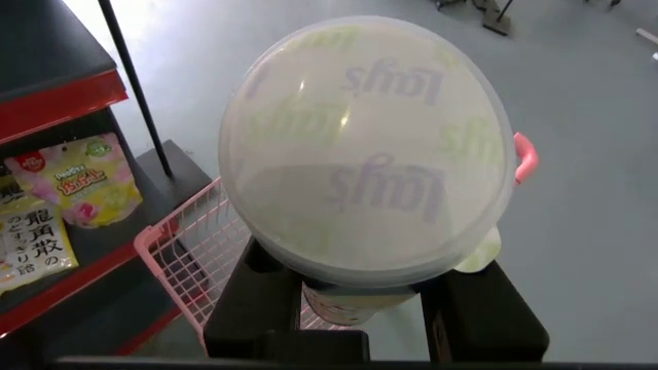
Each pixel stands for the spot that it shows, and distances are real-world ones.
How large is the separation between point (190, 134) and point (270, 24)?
1017 mm

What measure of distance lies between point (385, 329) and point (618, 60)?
2999mm

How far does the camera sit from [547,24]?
281.0 cm

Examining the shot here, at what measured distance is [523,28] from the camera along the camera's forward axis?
8.877 ft

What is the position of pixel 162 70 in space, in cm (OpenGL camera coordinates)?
(-87.1, 61.2, -175.8)

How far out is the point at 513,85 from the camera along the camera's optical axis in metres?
2.24

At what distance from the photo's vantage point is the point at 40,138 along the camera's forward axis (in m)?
0.60

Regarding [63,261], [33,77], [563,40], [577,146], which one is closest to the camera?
[33,77]

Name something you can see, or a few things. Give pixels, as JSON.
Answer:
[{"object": "clear lid", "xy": [365, 155]}]

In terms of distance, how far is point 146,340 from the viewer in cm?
103.8

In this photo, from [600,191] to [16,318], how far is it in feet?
7.95

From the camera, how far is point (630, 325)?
1.45 m

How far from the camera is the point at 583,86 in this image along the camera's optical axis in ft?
7.82

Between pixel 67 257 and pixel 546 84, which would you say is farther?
pixel 546 84

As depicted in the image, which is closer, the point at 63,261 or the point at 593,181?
the point at 63,261

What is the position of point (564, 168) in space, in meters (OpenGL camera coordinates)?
(1.324, 0.106, -1.885)

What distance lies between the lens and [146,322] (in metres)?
1.02

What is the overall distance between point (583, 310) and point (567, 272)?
16.4cm
